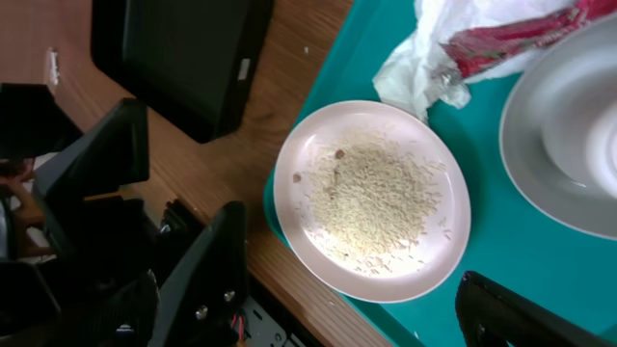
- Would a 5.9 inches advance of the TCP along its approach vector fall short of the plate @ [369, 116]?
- yes
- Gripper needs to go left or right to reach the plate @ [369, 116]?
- The answer is right.
